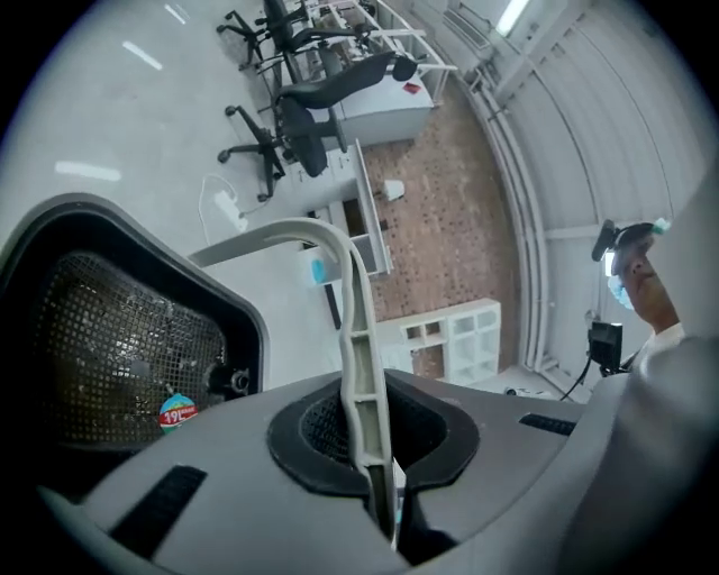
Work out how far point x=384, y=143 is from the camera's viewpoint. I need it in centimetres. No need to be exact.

158cm

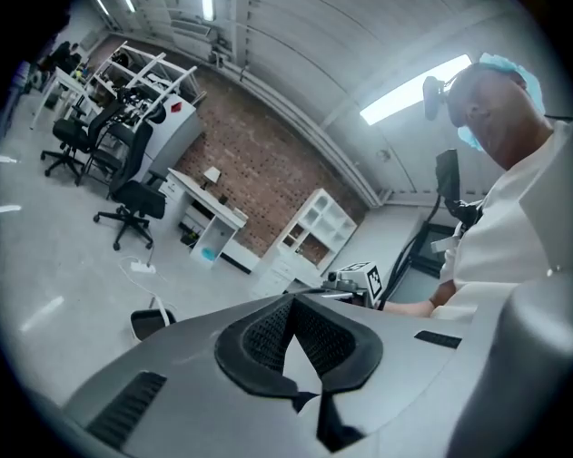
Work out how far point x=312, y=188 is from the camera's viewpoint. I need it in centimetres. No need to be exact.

227cm

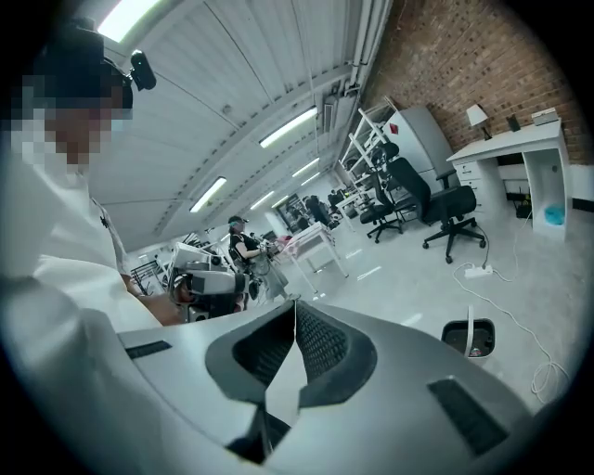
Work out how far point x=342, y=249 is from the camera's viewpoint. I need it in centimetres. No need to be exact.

273cm

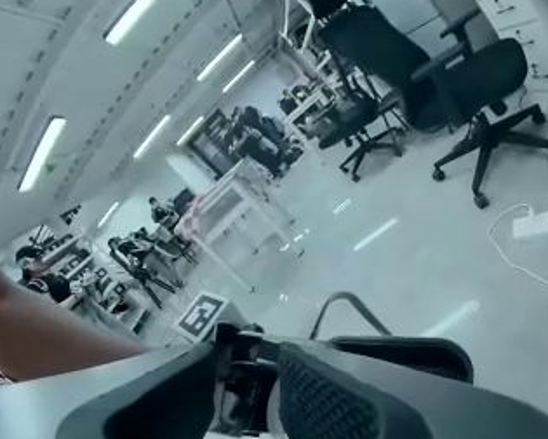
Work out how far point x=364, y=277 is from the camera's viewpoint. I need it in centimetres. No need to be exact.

122cm

